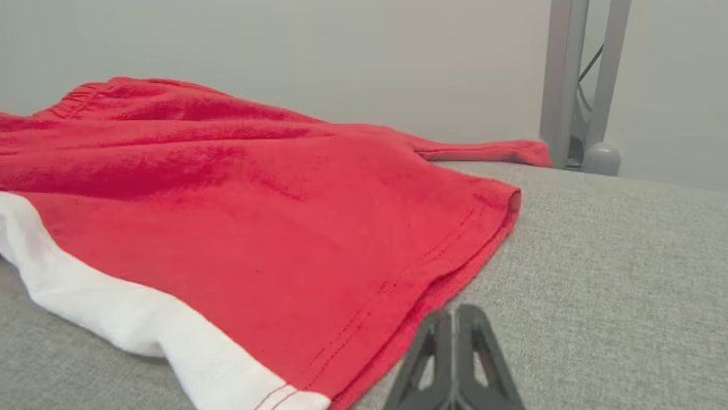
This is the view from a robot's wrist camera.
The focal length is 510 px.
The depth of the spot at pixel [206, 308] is 186 mm.
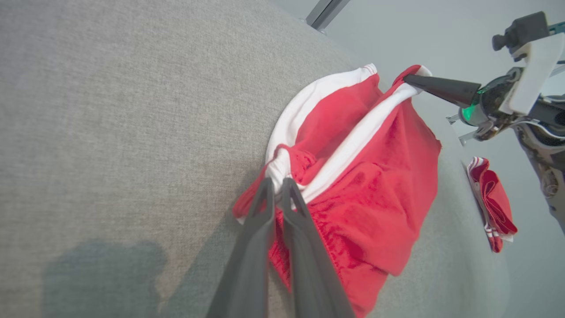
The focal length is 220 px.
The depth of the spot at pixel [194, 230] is 110 mm.
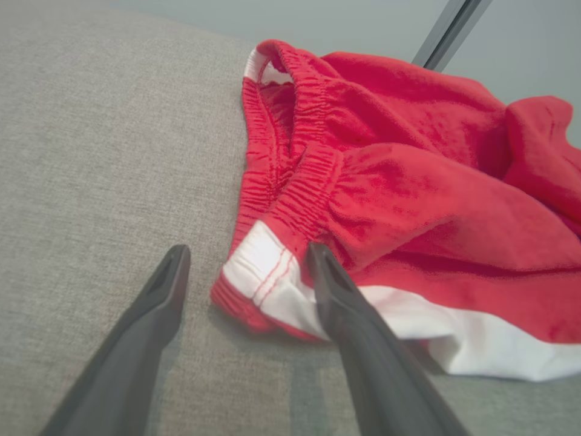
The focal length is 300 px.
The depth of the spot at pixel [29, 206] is 109 mm.
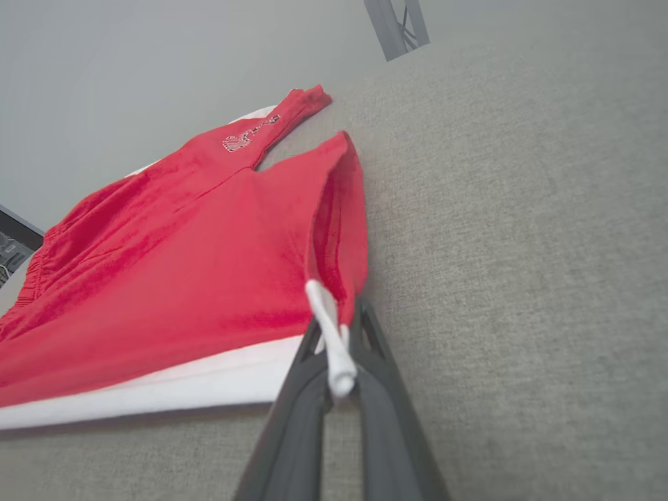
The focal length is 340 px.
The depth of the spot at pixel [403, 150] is 181 mm.
